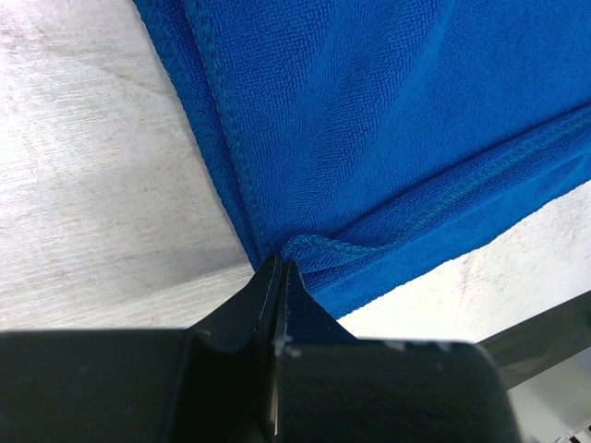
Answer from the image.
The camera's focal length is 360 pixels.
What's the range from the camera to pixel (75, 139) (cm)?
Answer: around 10.8 cm
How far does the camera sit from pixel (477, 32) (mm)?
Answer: around 140 mm
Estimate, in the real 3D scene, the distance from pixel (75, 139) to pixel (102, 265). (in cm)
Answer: around 4.8 cm
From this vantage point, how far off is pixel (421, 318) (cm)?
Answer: around 24.6 cm
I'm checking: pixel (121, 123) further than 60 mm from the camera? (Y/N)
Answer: Y
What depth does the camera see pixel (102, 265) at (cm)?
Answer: around 13.2 cm
